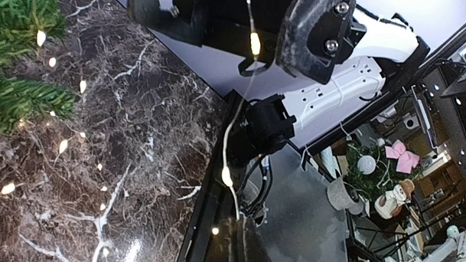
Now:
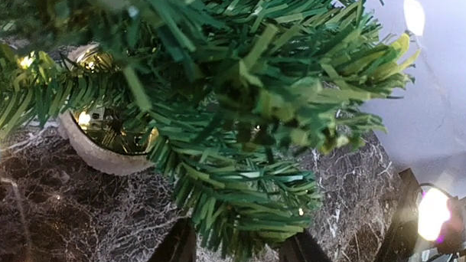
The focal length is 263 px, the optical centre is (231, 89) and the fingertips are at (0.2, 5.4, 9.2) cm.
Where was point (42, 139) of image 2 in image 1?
out of view
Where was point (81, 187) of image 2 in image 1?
out of view
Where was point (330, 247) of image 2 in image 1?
[150, 170]
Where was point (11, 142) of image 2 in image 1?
out of view
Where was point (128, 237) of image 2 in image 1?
out of view
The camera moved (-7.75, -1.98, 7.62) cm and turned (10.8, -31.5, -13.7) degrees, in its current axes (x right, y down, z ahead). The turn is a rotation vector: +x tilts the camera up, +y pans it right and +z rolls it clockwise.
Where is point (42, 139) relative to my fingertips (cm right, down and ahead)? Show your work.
In image 1: out of view, so can't triangulate
Estimated depth ~ 18.0 cm
Right of the camera ~ -16.0 cm
Down from the camera ~ 4.3 cm
Offset = (right, down, depth) - fingertips = (-16.0, 4.3, 18.0) - (0.2, 5.4, 9.2) = (-16.2, -1.1, 8.8) cm
Between the fingers? no
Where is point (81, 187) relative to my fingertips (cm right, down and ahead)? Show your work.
In image 1: out of view, so can't triangulate
Estimated depth ~ 18.0 cm
Right of the camera ~ -12.2 cm
Down from the camera ~ 8.0 cm
Offset = (right, down, depth) - fingertips = (-12.2, 8.0, 18.0) - (0.2, 5.4, 9.2) = (-12.4, 2.6, 8.8) cm
Between the fingers? no
